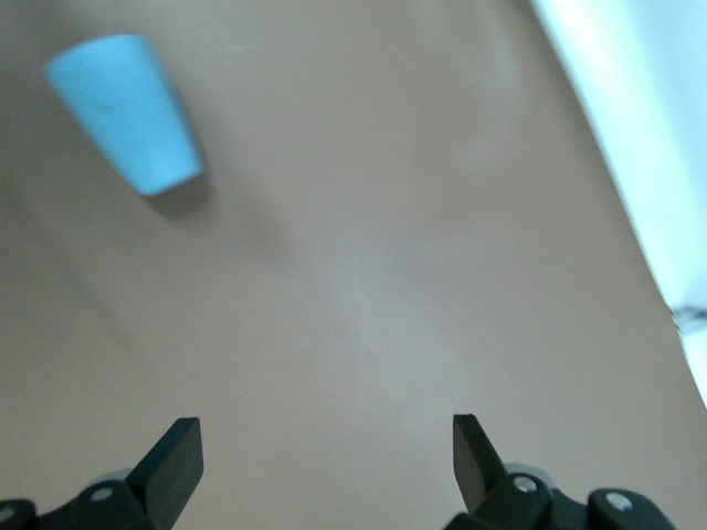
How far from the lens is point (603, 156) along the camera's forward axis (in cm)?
45.9

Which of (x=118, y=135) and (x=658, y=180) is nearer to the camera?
(x=118, y=135)

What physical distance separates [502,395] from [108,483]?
0.443 metres

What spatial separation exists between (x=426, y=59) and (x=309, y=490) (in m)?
0.454

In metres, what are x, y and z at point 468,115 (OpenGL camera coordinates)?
(0.112, 0.151, -0.424)

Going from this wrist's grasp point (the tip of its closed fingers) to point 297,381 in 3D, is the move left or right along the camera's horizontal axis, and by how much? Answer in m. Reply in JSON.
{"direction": "left", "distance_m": 0.048}

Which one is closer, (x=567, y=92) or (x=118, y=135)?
(x=118, y=135)

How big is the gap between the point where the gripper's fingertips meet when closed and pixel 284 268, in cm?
26.0

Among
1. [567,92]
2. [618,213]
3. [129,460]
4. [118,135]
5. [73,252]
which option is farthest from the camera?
[618,213]

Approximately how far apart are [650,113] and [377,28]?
30.8 centimetres

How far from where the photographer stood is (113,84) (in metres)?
0.306

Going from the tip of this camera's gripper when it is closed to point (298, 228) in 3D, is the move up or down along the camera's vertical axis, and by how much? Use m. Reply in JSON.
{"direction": "up", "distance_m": 0.097}

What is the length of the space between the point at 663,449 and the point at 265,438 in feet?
1.615

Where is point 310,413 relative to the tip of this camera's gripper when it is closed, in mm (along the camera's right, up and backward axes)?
(-36, -91, -273)

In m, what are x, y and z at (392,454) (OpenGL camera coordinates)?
(0.039, -0.204, -0.462)

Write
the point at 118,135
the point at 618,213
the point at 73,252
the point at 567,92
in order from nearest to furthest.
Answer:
the point at 118,135
the point at 73,252
the point at 567,92
the point at 618,213

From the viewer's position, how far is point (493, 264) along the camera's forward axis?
45.3cm

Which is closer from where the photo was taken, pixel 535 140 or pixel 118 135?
pixel 118 135

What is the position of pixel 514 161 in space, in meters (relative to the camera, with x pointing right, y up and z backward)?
(0.163, 0.109, -0.441)

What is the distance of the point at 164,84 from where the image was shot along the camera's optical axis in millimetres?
343

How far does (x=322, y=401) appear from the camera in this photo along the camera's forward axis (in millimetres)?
438

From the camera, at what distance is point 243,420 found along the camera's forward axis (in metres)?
0.424

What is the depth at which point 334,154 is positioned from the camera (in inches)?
15.90

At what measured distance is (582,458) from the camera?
0.512 metres

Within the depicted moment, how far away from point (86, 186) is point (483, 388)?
0.438 m

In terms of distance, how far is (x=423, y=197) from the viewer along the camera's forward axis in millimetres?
427

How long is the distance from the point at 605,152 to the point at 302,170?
32.8 centimetres
